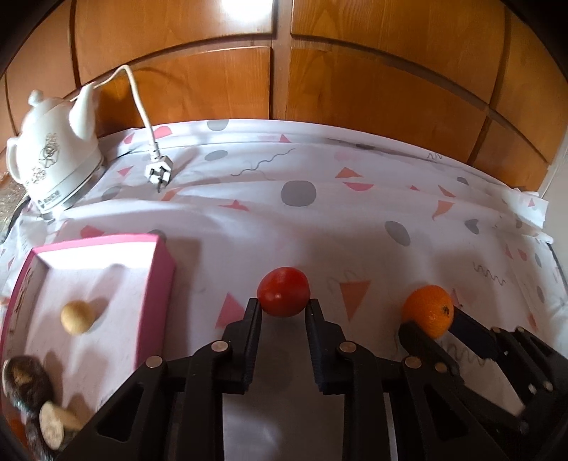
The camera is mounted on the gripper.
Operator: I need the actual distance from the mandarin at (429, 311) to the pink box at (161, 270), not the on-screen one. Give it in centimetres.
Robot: 17.1
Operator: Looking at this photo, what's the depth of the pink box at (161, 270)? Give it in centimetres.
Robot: 12.2
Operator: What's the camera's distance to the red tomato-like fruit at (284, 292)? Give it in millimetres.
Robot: 113
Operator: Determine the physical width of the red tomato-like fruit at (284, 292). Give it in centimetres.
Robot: 2.9
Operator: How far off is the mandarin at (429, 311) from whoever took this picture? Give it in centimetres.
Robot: 11.2
